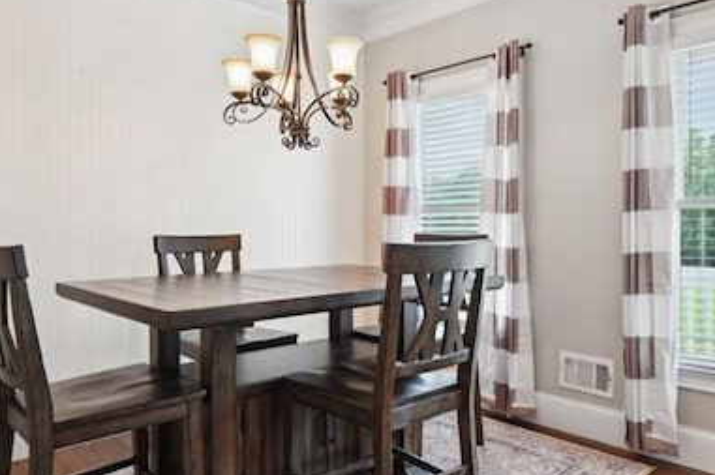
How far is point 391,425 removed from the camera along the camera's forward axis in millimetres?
1650

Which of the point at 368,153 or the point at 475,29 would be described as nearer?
the point at 475,29

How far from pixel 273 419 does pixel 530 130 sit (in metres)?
2.10

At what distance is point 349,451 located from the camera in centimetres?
233

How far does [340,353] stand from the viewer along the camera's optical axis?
2.24 metres

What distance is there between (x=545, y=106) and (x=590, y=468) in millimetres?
1835

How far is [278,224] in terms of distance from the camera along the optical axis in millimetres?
3808

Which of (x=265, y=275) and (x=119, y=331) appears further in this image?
(x=119, y=331)

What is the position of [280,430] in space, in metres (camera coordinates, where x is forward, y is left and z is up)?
(2.11, 0.28, -0.71)

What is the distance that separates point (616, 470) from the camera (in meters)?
2.56

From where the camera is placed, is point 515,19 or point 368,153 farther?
point 368,153

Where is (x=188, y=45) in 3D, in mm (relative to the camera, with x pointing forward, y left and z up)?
(3336, 974, 1104)

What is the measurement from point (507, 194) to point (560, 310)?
27.0 inches

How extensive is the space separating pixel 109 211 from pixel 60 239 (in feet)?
0.91

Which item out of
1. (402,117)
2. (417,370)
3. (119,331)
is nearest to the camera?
(417,370)

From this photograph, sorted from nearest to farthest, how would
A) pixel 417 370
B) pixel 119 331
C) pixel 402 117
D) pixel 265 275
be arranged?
pixel 417 370 < pixel 265 275 < pixel 119 331 < pixel 402 117

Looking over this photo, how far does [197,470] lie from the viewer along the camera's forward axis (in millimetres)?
1751

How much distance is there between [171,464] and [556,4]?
2.87m

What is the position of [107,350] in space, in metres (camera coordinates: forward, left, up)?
(3.01, 1.30, -0.59)

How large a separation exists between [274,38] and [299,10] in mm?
257

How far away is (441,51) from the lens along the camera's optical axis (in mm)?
3706

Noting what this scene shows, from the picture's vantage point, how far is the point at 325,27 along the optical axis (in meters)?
4.03

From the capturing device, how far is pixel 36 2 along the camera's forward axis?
2767 millimetres
